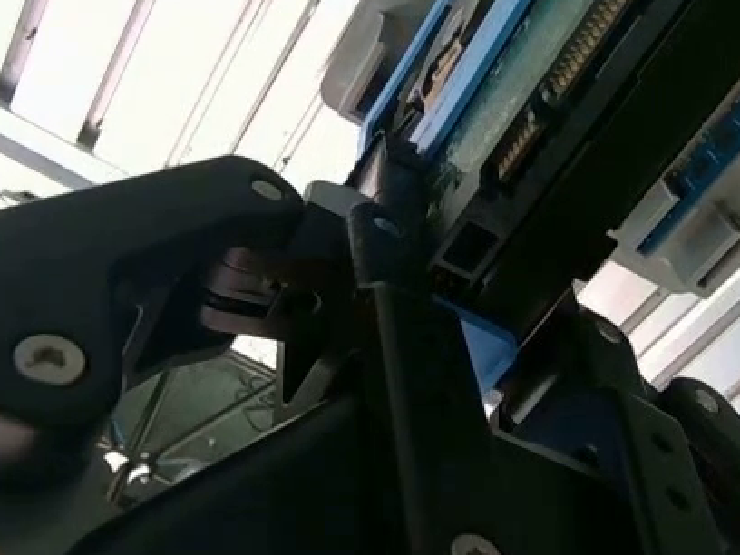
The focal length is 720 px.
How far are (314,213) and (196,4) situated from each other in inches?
8.78

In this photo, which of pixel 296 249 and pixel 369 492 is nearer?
pixel 369 492

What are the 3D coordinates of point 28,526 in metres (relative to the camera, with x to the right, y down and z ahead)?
(-0.030, 0.022, 0.065)

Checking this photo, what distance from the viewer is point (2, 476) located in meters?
0.066

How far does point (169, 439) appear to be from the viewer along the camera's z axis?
130.5cm

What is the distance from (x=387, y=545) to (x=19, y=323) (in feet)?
0.136

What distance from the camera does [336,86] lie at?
30.4 cm

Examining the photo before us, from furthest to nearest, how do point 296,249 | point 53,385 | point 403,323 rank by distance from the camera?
point 296,249 > point 403,323 > point 53,385

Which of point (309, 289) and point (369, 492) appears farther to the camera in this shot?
point (309, 289)

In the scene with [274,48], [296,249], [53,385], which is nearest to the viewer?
[53,385]

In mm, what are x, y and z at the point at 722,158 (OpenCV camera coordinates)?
(147, -50, 291)

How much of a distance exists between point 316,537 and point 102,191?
5.2 cm

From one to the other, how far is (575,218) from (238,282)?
52 millimetres

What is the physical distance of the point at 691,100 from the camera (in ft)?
0.323

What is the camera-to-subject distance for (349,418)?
8.3 centimetres

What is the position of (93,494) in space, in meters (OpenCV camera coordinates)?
(-0.026, 0.021, 0.070)

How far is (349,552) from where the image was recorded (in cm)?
6.9

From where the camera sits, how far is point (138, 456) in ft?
3.901

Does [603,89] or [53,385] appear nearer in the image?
[53,385]

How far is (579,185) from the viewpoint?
0.349 ft

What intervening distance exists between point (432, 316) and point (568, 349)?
0.036 m

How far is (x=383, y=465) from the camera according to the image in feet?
0.245

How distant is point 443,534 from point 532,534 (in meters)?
0.017
